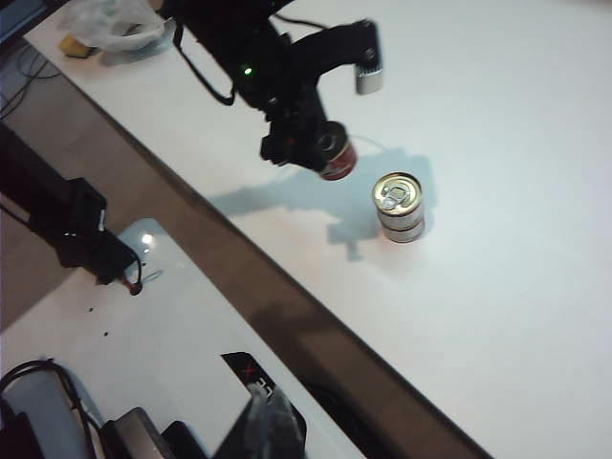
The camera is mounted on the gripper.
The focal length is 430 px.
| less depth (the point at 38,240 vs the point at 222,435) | the point at 222,435 |
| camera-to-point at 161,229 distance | 25.5 in |
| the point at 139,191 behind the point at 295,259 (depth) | 48.0 in |
